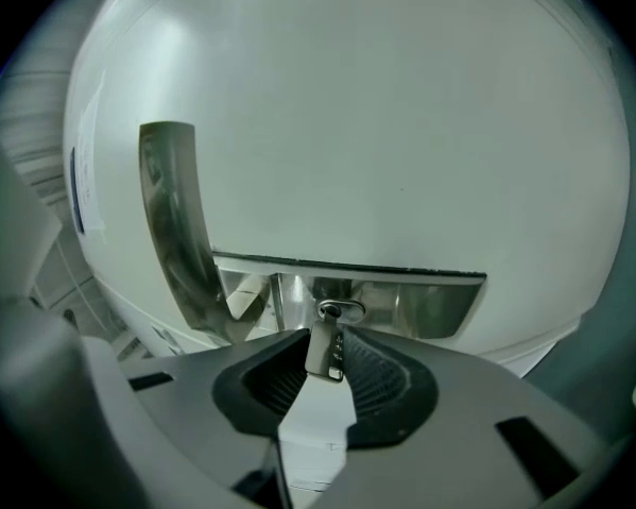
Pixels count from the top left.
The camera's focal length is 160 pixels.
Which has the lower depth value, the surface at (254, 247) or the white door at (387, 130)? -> the white door at (387, 130)
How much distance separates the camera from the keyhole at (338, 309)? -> approx. 138 millimetres
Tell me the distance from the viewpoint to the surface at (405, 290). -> approx. 123 millimetres
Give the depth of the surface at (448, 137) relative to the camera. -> approx. 78 millimetres
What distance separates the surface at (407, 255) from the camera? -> approx. 120 millimetres
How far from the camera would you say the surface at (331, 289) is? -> approx. 138 millimetres
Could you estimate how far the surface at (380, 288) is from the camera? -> approx. 125 millimetres
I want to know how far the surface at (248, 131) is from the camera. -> approx. 98 millimetres
